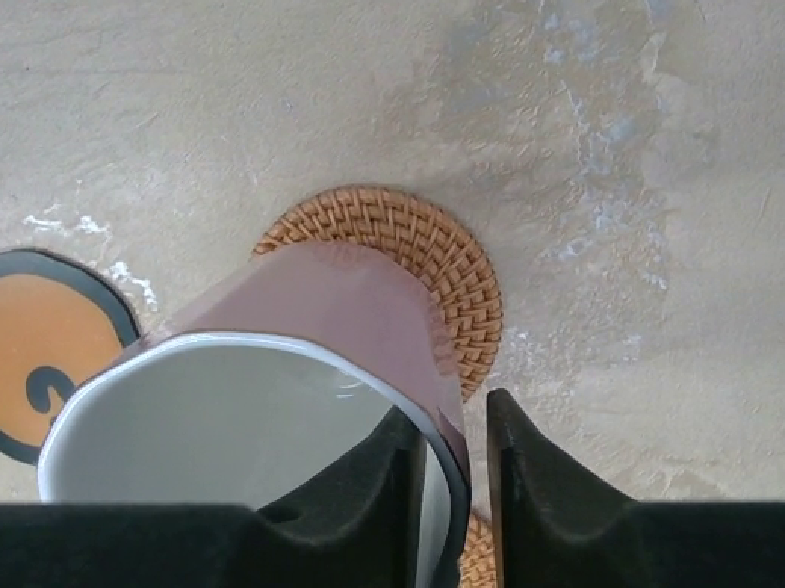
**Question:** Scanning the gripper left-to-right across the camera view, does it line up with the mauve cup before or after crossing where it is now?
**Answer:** before

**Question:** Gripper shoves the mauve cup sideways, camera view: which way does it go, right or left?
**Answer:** left

